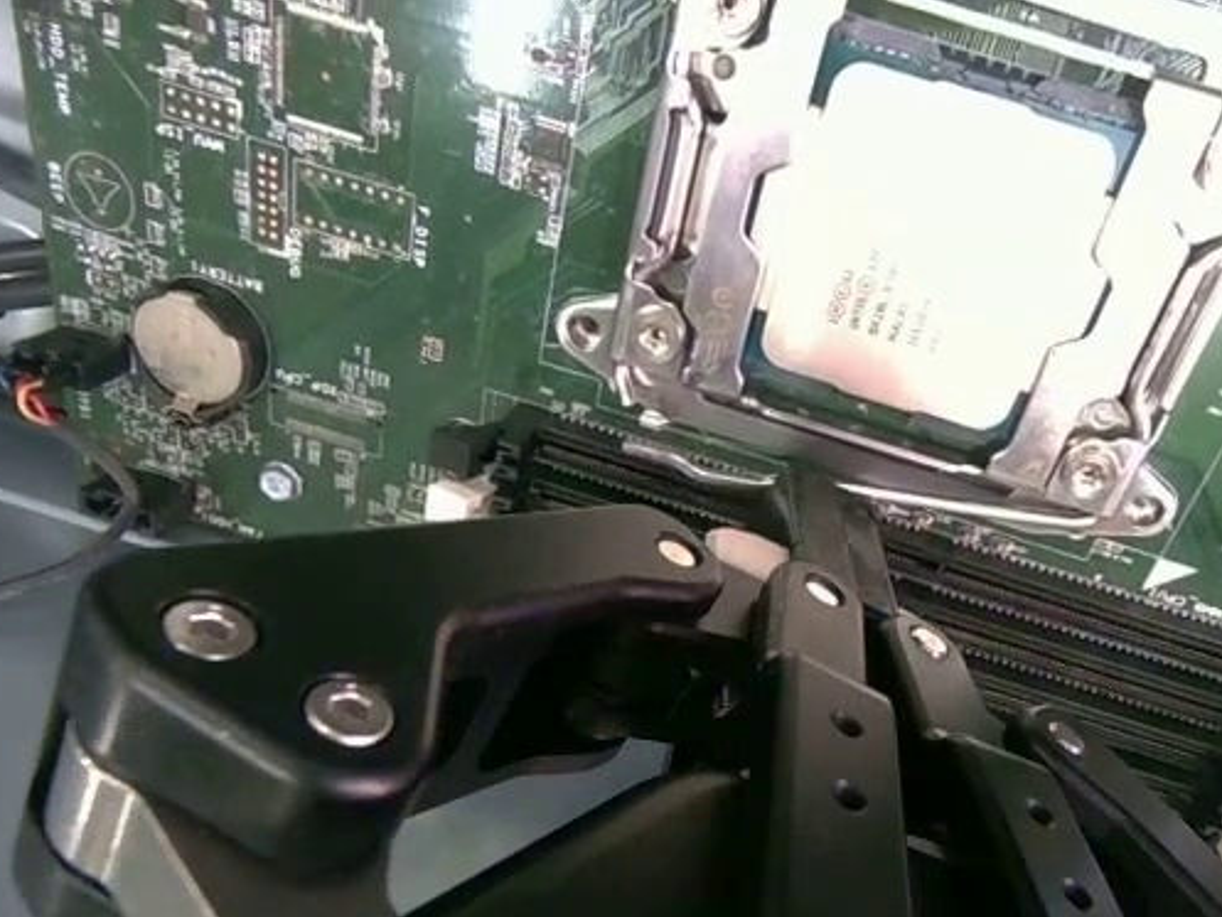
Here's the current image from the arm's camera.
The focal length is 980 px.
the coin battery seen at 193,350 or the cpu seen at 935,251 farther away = coin battery
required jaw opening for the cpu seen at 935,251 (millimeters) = 49
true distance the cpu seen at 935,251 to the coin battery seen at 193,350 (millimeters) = 126
